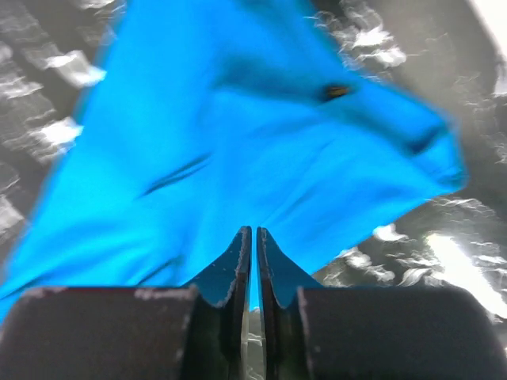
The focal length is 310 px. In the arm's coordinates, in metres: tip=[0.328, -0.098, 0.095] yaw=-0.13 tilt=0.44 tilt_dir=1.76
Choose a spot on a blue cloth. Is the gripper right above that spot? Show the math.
Blue cloth: at (208, 116)
Spot straight below the gripper: (271, 170)
Gap right in the picture ≈ -0.043 m
Gap up in the picture ≈ 0.038 m
Picture right, in the arm's axes = (cos(yaw), sin(yaw)) = (cos(-0.13), sin(-0.13)) = (0.992, -0.130)
Picture up, in the arm's axes = (-sin(yaw), cos(yaw)) = (0.130, 0.992)
Move = gap right × picture right + gap up × picture up = -0.043 × (0.992, -0.130) + 0.038 × (0.130, 0.992) = (-0.038, 0.043) m
New position = tip + move = (0.328, -0.098) + (-0.038, 0.043) = (0.290, -0.055) m
Distance to move = √((-0.038)² + 0.043²) = 0.057 m
Lined up (within 0.02 m)? 0.057 ≥ 0.02, so no
